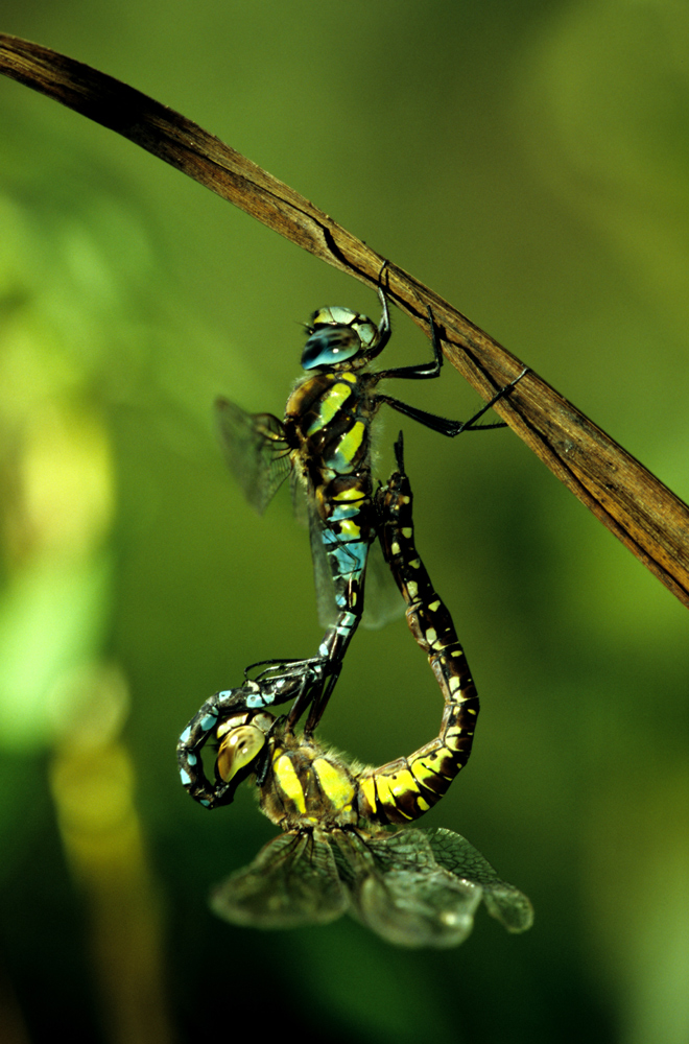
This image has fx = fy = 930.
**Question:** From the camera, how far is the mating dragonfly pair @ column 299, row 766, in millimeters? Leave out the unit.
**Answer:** 104

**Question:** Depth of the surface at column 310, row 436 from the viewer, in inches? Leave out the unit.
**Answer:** 4

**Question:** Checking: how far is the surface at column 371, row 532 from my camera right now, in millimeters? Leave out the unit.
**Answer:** 106

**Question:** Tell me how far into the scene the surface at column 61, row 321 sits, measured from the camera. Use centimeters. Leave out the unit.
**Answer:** 14

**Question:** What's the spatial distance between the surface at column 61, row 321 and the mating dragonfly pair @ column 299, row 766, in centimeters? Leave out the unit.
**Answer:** 8

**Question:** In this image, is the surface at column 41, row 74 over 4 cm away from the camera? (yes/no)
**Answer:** yes

